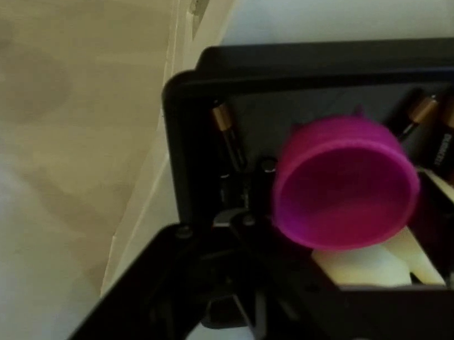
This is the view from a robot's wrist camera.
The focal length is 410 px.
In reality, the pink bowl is 0.054 meters wide.
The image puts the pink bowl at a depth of 0.173 meters.
